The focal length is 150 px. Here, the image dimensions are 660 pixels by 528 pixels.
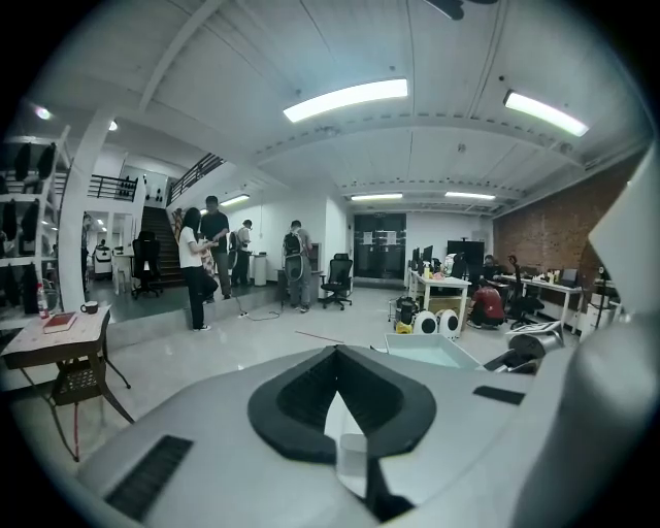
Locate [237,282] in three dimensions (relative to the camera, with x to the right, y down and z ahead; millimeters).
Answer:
(-2172, 358, 3268)

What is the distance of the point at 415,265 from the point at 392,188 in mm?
2001

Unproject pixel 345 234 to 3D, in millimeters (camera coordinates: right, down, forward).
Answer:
(413, -952, 4571)

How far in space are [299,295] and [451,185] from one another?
4140mm

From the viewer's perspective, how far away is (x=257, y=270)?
3.34 m

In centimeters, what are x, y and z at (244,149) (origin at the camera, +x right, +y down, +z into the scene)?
(-147.4, -199.4, 206.9)

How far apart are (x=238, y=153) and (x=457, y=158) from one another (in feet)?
12.22

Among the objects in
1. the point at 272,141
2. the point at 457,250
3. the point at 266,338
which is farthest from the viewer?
the point at 457,250

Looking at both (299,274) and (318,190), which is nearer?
(299,274)

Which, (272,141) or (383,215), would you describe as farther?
(383,215)

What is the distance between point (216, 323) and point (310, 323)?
1422 millimetres

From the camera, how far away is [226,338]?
5.136 feet

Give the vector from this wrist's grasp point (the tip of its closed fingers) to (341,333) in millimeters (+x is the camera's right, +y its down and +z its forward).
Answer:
(120, 831, 1847)

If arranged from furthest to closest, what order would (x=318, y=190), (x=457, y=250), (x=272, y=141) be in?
1. (x=457, y=250)
2. (x=318, y=190)
3. (x=272, y=141)

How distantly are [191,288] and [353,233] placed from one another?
4610mm

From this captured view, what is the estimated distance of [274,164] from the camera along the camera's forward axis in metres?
2.61

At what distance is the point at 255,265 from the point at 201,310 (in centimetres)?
179.6

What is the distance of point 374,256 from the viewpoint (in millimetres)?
5012

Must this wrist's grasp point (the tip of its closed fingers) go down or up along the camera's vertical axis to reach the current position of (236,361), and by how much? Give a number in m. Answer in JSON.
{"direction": "down", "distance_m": 0.854}

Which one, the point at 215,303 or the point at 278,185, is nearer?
the point at 215,303

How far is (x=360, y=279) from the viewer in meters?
5.20

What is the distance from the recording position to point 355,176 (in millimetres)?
3171

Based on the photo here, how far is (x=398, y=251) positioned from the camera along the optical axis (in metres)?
4.76

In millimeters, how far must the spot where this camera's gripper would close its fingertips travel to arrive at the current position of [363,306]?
3157

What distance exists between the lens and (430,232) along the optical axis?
4373mm

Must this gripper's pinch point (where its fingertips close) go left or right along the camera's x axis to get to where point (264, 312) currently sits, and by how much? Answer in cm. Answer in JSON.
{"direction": "left", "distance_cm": 117.2}

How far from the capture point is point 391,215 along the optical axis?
4.77 meters
